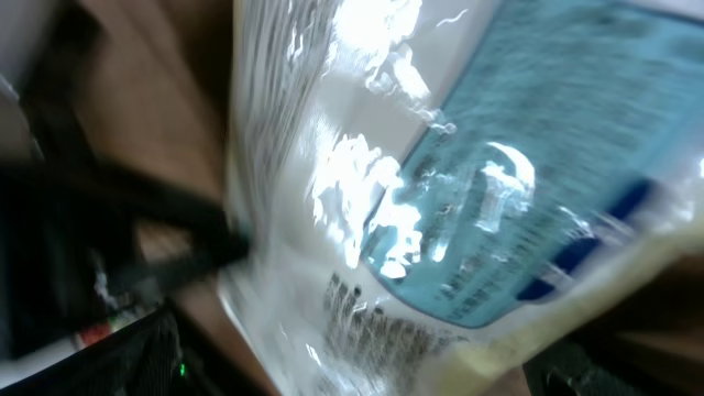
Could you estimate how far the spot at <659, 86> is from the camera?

2.4 in.

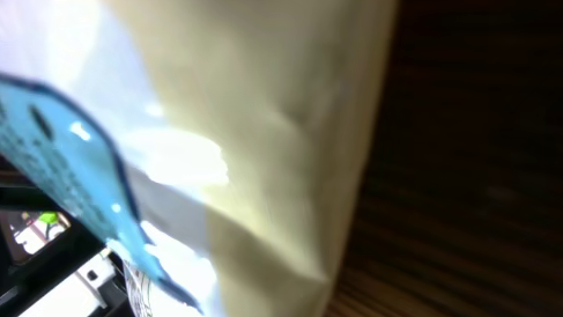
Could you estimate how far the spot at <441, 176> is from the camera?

1.8 in.

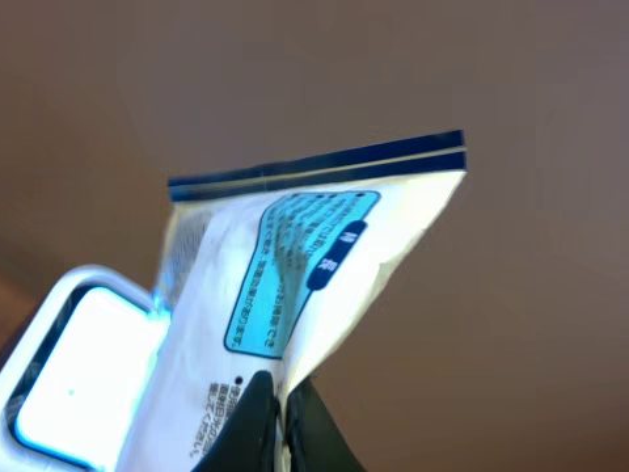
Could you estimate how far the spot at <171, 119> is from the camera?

9.6 in.

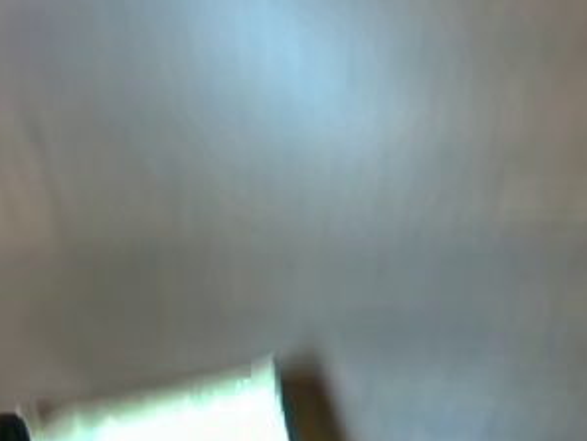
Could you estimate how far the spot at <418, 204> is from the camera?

8.9 in.

